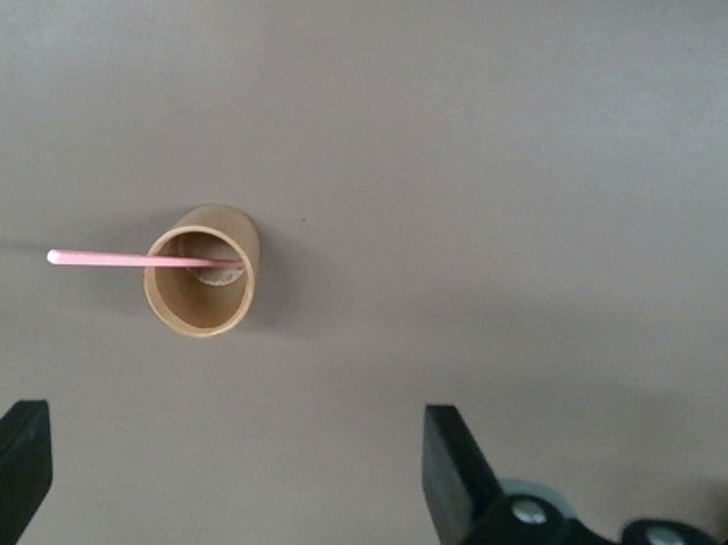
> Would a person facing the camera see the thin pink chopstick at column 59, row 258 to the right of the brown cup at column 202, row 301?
Yes.
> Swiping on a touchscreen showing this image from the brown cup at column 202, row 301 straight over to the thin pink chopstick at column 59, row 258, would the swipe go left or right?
Left.
